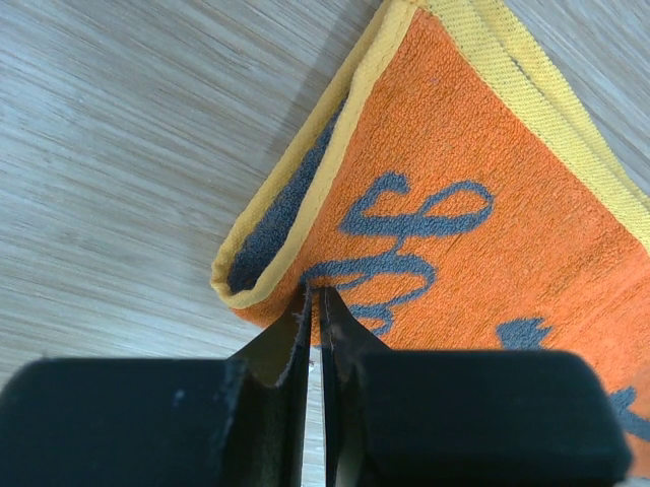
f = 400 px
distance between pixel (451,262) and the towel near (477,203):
25 mm
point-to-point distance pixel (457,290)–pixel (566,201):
55 mm
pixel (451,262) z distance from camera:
158 mm
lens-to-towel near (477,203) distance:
149 mm
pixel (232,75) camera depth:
114 mm
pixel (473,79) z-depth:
128 mm
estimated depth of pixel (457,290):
165 mm
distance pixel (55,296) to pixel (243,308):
61 mm
